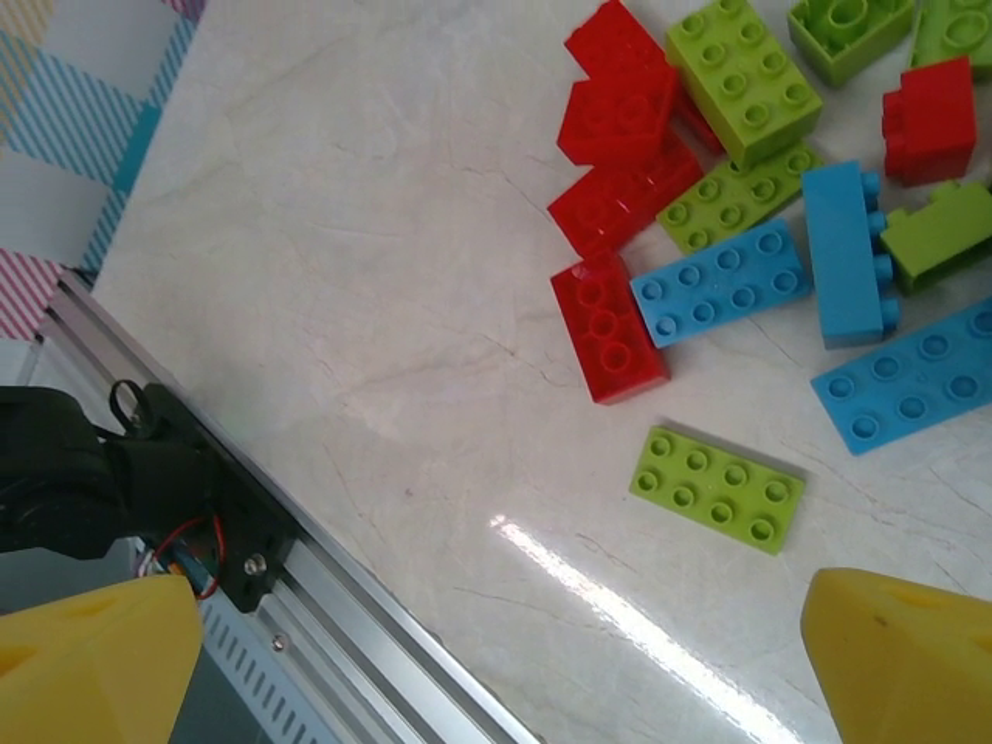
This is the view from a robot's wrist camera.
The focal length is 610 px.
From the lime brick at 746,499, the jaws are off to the left as seen in the photo.
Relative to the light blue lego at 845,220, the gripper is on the left.
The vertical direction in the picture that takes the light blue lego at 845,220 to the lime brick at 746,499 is down.
